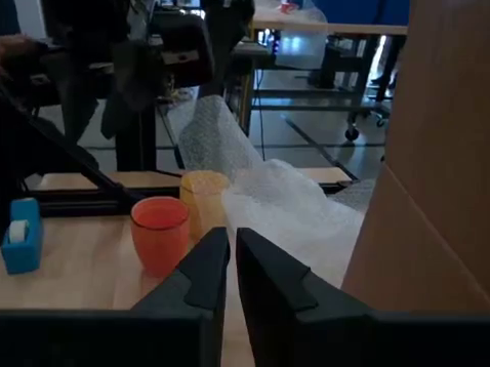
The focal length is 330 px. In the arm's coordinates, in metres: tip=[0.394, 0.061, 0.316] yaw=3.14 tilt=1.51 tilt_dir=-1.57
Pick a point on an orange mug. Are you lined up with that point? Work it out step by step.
Orange mug: at (160, 234)
Where the gripper would land if it went straight down: below the picture
Error right in the picture ≈ -0.061 m
Error up in the picture ≈ 0.304 m
Picture right, in the arm's axes = (cos(yaw), sin(yaw)) = (cos(3.14), sin(3.14)) = (-1.000, 0.002)
Picture up, in the arm's axes = (-sin(yaw), cos(yaw)) = (-0.002, -1.000)
Move = error right × picture right + error up × picture up = -0.061 × (-1.000, 0.002) + 0.304 × (-0.002, -1.000) = (0.060, -0.304) m
Goal = tip + move = (0.394, 0.061) + (0.060, -0.304) = (0.454, -0.243) m
Distance to move = √(0.060² + (-0.304)²) = 0.310 m
Lined up (within 0.02 m)? 0.310 ≥ 0.02, so no
